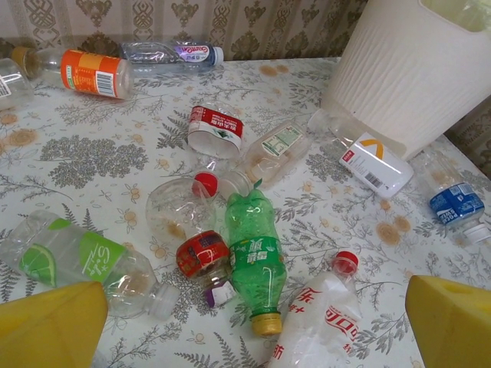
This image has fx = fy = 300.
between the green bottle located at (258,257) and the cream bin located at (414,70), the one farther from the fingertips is the cream bin.
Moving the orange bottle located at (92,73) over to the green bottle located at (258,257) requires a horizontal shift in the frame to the right.
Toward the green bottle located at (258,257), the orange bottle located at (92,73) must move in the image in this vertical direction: down.
